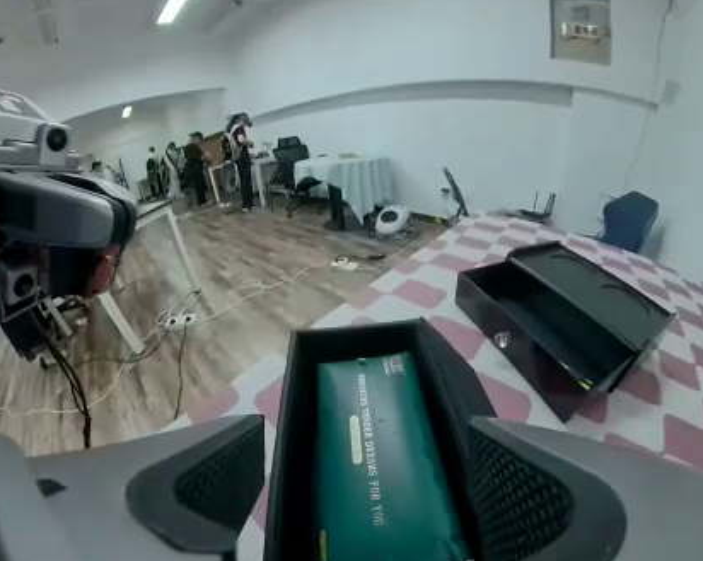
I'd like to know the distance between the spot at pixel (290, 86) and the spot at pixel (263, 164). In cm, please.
130 cm
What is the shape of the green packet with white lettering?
Roughly rectangular
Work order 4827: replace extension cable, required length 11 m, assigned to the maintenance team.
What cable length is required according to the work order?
11 m
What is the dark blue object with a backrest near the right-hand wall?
It is a chair.
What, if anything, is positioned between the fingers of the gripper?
A black box with a packet inside
